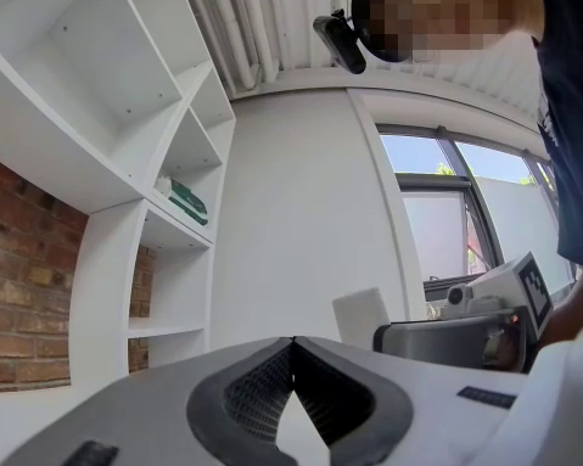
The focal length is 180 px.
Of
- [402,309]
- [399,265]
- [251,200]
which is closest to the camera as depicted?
[402,309]

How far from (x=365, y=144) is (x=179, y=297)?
1.367m

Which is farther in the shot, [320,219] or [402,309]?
[320,219]

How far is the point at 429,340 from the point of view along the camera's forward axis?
9.4cm

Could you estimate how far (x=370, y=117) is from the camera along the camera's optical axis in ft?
4.178

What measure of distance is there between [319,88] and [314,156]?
3.296ft

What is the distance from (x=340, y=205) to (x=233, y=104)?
1508 mm

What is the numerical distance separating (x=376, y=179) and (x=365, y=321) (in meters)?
1.098

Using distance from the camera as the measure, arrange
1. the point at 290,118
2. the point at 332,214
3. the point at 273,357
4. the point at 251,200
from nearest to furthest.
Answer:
the point at 273,357, the point at 332,214, the point at 251,200, the point at 290,118

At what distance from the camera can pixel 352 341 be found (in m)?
0.126

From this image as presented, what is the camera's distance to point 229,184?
1123mm

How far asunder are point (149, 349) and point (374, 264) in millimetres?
987

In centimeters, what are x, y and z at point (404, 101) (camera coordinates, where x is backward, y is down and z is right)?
(-143.0, -130.9, 110.4)

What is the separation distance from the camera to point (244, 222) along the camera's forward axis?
998mm

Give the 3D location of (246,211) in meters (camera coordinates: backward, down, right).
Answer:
(-1.025, -0.126, -0.255)

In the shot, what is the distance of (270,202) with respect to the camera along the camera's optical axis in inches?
40.62

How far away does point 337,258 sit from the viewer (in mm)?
869

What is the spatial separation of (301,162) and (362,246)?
0.647 metres

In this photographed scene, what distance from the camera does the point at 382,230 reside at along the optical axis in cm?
90.4

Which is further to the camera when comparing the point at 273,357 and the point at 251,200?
the point at 251,200

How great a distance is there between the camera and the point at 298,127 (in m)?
1.290

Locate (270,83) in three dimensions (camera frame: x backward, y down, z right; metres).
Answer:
(-1.240, -1.195, -0.165)

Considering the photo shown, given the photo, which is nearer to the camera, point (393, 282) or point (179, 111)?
point (179, 111)
